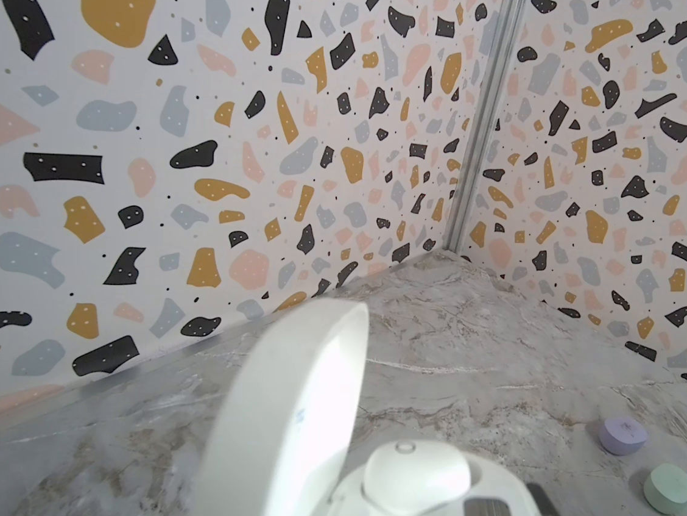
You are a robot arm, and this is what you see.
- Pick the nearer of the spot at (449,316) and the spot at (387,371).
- the spot at (387,371)
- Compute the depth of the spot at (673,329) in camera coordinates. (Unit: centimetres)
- 63.3cm
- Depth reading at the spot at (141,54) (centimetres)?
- 41.0cm
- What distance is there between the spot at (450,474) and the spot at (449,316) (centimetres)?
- 59.6cm
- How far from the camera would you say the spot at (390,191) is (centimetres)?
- 72.1cm
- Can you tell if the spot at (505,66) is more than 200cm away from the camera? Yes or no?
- no
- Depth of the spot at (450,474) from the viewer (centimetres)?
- 7.7cm
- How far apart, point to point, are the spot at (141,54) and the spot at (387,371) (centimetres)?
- 39.6cm
